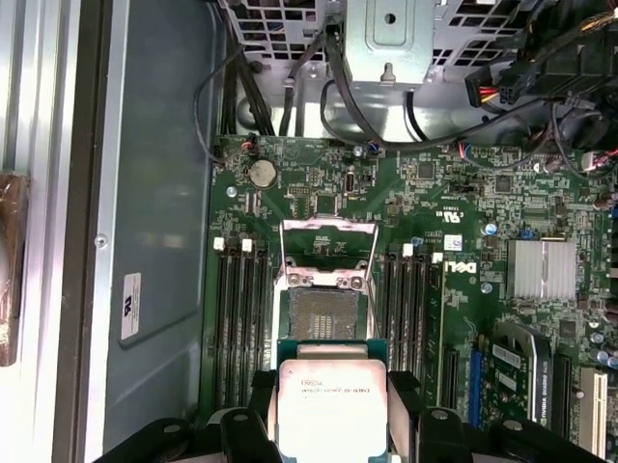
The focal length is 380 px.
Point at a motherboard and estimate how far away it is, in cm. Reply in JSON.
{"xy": [435, 198], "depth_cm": 28.7}
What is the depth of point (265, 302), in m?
0.287
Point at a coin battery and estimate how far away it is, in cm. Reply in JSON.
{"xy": [261, 173], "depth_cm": 28.7}
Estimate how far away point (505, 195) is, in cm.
28.5
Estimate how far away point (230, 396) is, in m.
0.286
